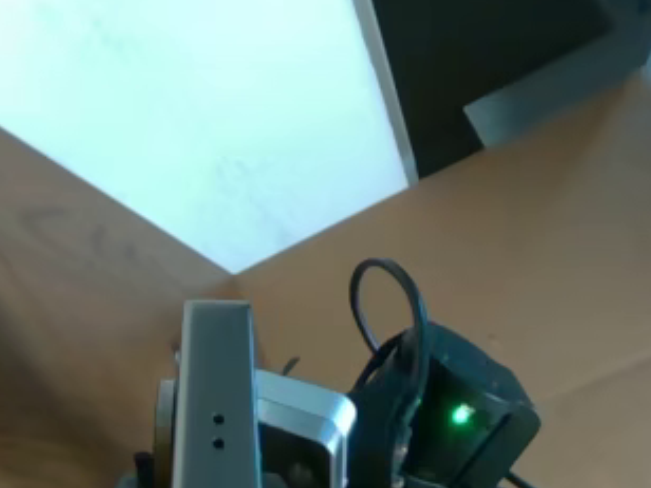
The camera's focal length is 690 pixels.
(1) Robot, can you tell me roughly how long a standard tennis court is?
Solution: About 24 metres
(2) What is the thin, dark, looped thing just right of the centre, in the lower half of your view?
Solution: A cable
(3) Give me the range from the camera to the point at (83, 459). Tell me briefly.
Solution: 51.4 centimeters.
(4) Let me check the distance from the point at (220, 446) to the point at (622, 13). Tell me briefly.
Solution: Estimated: 112.6 centimeters.
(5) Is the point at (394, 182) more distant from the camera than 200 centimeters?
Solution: no
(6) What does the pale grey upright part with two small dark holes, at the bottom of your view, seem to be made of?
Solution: Metal
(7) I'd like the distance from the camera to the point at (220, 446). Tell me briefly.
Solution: About 7.8 centimeters from the camera.
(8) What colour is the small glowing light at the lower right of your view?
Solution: Green
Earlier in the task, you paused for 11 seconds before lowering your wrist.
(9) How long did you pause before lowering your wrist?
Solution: 11 seconds
